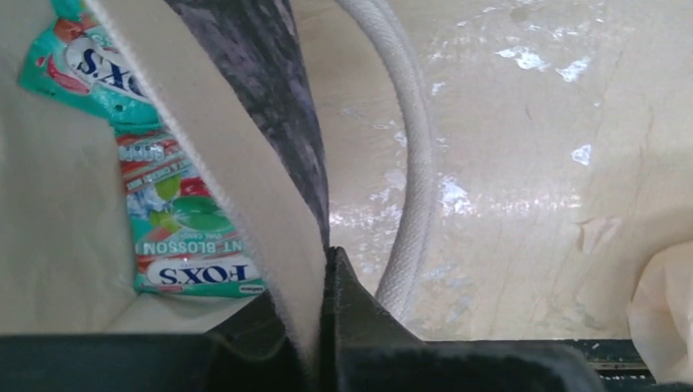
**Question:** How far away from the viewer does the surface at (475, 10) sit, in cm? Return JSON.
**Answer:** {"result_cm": 32.5}

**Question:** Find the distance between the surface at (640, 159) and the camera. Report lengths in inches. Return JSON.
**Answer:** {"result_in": 13.8}

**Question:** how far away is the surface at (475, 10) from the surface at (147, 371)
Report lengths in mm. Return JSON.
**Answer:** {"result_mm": 351}

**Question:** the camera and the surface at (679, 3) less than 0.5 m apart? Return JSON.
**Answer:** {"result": true}

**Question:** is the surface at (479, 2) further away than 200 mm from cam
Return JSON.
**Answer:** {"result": true}

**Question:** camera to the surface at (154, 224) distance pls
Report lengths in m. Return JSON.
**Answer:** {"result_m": 0.305}

